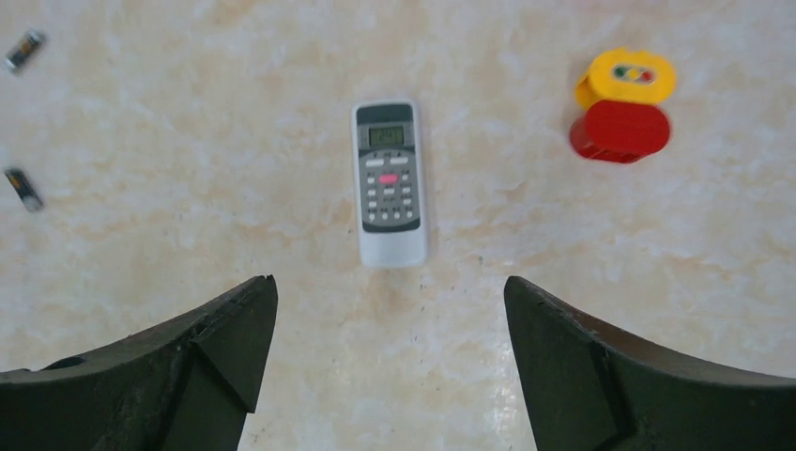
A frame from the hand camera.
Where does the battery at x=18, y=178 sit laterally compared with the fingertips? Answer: 0.321 metres left
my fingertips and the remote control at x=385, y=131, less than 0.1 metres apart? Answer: Nope
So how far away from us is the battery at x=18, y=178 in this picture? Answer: 0.344 metres
